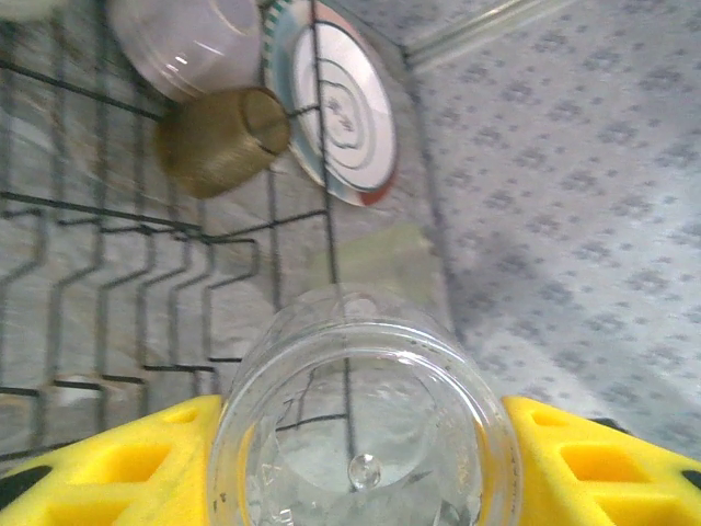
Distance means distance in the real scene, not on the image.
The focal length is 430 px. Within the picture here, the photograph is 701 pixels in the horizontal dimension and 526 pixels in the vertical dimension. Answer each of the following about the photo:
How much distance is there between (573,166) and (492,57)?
0.240 meters

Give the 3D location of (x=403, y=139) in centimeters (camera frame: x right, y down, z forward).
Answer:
(7.9, -20.4, 70.7)

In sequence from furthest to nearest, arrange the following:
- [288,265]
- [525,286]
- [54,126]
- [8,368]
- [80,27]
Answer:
[525,286] → [288,265] → [80,27] → [54,126] → [8,368]

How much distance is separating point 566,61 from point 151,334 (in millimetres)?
721

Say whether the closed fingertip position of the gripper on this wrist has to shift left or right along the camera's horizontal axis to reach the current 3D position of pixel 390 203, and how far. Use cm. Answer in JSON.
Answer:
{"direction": "right", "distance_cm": 5.0}

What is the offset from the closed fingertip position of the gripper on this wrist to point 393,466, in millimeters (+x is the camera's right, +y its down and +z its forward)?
(6, 4, -11)

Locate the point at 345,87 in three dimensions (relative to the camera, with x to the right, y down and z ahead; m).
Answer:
(-0.013, -0.220, 0.535)

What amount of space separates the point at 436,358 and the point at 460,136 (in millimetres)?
778

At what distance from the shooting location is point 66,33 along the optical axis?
29.5 centimetres

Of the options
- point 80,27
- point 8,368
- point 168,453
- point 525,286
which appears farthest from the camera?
point 525,286

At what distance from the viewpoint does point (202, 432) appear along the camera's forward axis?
7.7 centimetres

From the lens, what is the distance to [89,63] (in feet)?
1.003

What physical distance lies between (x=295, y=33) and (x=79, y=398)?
399 millimetres

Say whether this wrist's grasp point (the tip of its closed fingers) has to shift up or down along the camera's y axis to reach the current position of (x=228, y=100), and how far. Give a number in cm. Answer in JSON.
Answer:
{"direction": "up", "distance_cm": 14.2}

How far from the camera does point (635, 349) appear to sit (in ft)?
2.164

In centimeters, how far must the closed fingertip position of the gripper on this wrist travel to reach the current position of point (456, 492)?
2.3

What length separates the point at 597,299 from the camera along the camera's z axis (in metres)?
0.685

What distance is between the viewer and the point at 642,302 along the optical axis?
65.1 cm

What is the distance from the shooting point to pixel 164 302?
0.323 m

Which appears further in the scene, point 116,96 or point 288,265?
point 288,265

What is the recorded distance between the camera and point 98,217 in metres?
0.293

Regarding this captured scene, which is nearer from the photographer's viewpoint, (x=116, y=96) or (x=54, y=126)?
(x=54, y=126)

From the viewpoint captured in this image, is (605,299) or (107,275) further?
(605,299)

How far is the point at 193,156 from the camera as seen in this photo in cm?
29.5

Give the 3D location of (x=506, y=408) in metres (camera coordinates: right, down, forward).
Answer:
(0.030, 0.029, 0.086)

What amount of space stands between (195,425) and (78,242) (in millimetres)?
258

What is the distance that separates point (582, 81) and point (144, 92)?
25.38 inches
